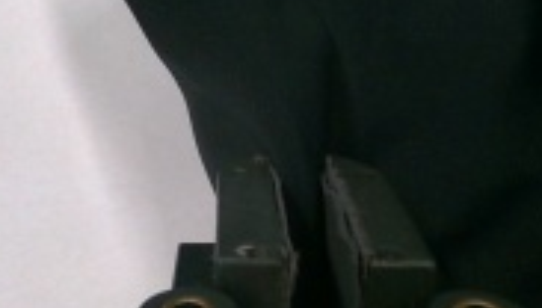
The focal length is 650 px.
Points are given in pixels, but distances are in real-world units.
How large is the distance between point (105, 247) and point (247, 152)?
59 mm

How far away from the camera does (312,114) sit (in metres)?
0.112

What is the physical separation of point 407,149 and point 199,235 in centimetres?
5.3

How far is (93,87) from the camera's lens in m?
0.169

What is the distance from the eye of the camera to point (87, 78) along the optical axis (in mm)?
170

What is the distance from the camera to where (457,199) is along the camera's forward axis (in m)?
0.115

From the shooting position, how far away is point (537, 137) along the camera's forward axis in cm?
12.3

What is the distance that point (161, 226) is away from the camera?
0.150m

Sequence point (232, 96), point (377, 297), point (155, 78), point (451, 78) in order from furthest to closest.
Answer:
point (155, 78) > point (451, 78) > point (232, 96) > point (377, 297)

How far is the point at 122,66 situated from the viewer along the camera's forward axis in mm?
172

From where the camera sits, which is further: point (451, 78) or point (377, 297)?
point (451, 78)

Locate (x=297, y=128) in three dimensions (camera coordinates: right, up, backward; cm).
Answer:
(0.4, 0.4, -10.6)

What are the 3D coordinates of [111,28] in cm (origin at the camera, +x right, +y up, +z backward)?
(-4.5, 3.5, -17.8)

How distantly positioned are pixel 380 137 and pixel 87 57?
0.091 meters

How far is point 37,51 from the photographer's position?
0.175 metres

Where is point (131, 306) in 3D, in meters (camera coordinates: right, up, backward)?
(-0.031, -0.034, -0.142)

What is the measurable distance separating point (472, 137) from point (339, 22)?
3.8 centimetres

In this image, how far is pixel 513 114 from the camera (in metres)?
0.127

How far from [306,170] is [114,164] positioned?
0.072 m

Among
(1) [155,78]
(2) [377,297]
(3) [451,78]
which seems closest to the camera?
(2) [377,297]

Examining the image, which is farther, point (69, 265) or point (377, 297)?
point (69, 265)

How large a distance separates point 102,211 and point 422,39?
83 mm
